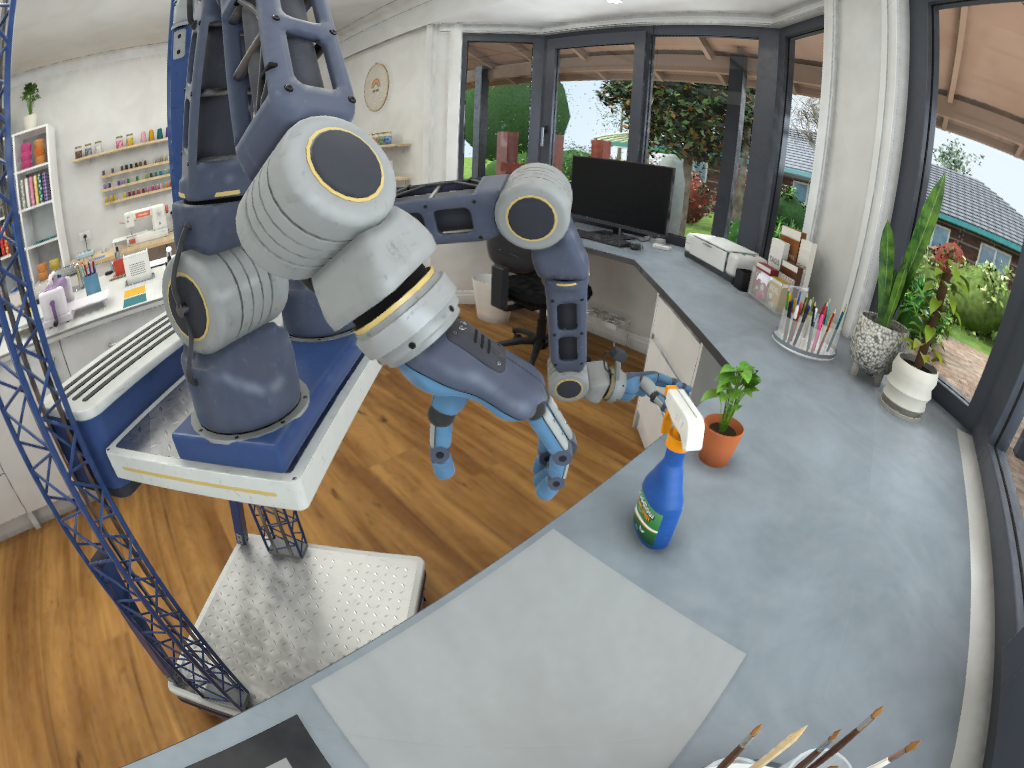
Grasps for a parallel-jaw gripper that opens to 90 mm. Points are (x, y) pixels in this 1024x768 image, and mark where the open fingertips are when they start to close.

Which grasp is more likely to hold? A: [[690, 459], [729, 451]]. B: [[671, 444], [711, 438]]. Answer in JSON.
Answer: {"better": "B", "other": "misses"}

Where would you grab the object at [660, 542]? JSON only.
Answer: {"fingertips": [[662, 436], [707, 427]]}

